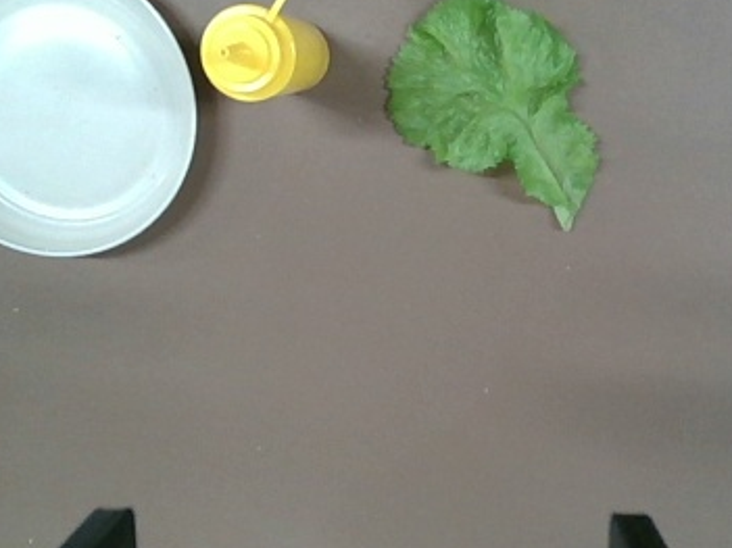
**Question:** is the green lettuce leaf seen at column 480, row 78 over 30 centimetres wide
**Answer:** no

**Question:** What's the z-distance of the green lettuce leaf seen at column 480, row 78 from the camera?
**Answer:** 52.0 centimetres

